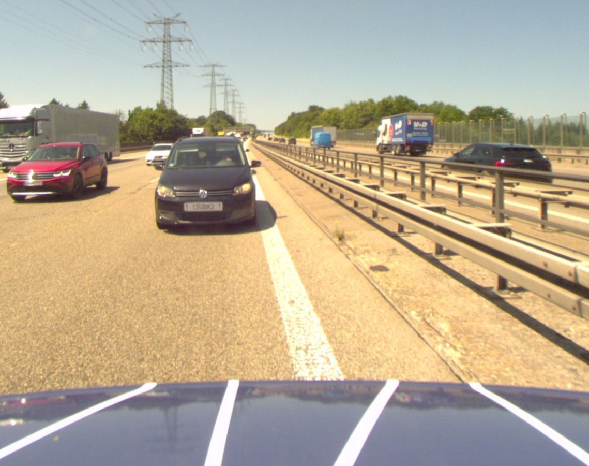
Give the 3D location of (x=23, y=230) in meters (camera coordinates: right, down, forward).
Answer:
(-5.43, -0.01, 8.87)

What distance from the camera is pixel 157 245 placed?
24.8ft

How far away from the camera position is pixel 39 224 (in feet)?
31.1

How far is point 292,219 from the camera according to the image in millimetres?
9874

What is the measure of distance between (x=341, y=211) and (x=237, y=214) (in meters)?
2.96

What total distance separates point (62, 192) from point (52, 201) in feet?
5.24

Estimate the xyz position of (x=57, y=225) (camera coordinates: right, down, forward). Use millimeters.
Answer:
(-4958, -124, 9314)

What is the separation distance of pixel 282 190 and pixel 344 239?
7.65 metres

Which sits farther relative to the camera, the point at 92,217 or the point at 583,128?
the point at 583,128

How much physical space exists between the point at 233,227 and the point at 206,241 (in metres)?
1.33

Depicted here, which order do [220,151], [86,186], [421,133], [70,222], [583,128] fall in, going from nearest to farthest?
[220,151]
[70,222]
[86,186]
[583,128]
[421,133]

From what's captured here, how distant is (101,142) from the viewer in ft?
114

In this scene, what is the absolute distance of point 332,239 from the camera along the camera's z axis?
301 inches

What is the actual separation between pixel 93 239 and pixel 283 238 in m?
3.27

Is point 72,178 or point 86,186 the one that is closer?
point 72,178

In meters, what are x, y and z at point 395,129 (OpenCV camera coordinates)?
(9.56, -10.24, 46.75)

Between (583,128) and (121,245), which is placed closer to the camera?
(121,245)

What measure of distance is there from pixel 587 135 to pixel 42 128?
3611 centimetres

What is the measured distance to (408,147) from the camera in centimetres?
4363

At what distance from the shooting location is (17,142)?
24252 mm

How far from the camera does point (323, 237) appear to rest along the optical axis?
8.06 m

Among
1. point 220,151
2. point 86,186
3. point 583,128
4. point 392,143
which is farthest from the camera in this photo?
point 392,143

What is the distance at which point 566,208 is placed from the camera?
24.8ft
